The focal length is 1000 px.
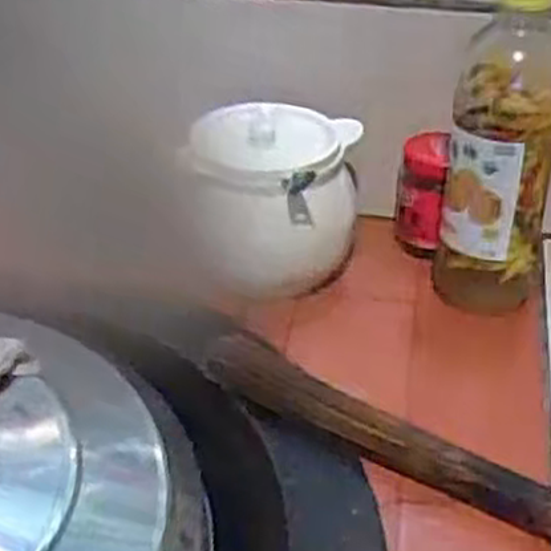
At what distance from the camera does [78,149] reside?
3.406ft

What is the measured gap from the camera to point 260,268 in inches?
32.22

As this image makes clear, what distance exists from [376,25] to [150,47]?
0.21 metres

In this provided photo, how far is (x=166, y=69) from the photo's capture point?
94.2cm

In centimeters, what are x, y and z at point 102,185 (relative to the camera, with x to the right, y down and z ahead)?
(-18.5, -9.6, 107.7)

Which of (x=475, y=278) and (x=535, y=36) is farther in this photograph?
(x=475, y=278)

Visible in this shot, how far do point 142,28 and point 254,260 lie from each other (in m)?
0.25

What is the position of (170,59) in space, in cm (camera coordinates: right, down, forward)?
(-9.6, -19.9, 93.0)

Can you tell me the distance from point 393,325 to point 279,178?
0.18 metres

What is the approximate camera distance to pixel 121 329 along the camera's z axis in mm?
729

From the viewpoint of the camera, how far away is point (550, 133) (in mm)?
729

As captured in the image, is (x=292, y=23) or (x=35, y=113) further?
(x=35, y=113)

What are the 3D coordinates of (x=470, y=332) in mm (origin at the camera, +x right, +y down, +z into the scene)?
(168, 49, 850)

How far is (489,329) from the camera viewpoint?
84.7cm

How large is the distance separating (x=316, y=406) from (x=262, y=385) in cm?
4.2

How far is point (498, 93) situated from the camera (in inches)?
28.35

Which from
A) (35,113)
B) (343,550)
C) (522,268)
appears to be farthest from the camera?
(35,113)

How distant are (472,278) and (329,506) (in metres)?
0.26

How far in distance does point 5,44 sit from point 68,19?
0.249 feet

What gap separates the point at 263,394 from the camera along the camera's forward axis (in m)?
0.69

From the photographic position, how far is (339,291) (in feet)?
2.76

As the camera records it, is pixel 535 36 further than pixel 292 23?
No

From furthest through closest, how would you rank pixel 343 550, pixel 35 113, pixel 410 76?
pixel 35 113 > pixel 410 76 > pixel 343 550
